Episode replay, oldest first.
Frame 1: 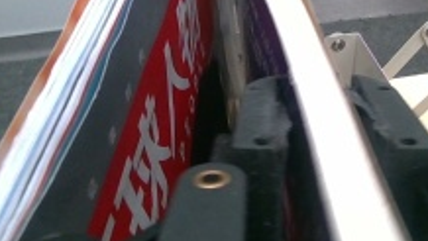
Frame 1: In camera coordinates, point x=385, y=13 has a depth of 157.7 centimetres.
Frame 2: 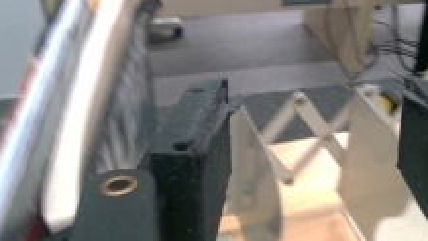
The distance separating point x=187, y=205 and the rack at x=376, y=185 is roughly 32.7 centimetres.
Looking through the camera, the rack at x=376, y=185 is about 36.8 centimetres away.
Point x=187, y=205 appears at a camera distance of 7.9 centimetres.
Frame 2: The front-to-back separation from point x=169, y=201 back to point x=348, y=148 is 32.7 centimetres.
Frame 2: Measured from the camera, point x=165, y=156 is 7.8 centimetres away.
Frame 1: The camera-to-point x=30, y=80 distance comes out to 155.1 centimetres.
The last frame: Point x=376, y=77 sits 185.7 centimetres from the camera.
